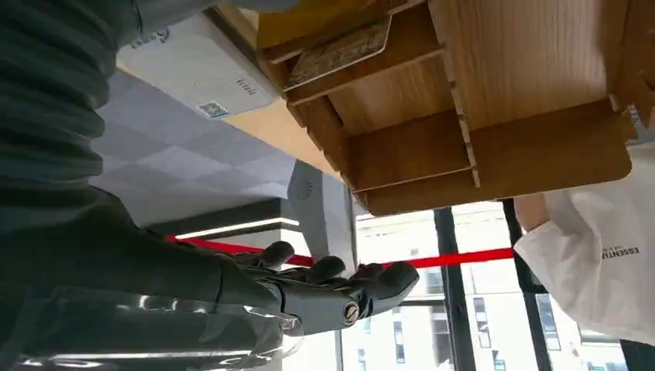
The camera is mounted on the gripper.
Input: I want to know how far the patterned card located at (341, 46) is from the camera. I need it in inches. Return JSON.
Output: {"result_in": 6.7}
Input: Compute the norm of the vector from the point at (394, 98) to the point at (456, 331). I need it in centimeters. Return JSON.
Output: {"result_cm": 356.3}
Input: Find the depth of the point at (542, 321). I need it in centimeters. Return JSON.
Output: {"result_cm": 295.8}
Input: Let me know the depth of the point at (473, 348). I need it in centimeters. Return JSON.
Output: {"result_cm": 323.0}
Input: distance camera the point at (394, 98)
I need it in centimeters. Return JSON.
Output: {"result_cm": 26.3}
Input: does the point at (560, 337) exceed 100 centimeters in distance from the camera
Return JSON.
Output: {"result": true}
